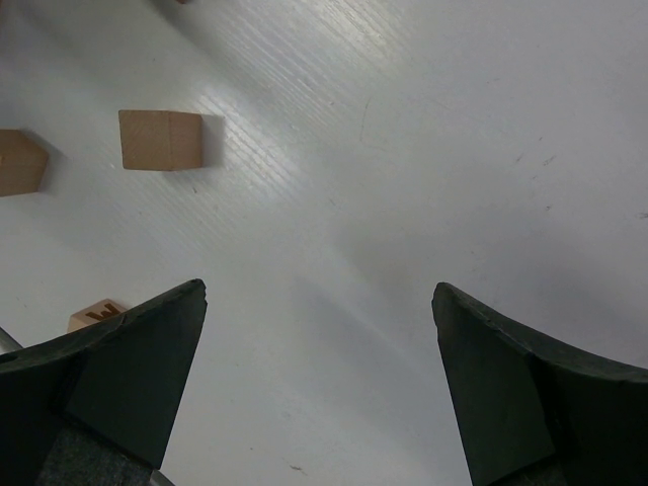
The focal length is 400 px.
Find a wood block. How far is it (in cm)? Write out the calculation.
Pixel: (160, 141)
Opposite edges: (120, 140), (201, 140)
Size in the image = 201 - 120 = 81 px
Physical size ≈ 4.1 cm
Depth = focal length * physical size / size in the image = 400 * 4.1 / 81 = 20.2 cm
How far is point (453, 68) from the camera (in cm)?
18.8
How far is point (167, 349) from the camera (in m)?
0.116
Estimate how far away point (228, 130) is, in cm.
22.0
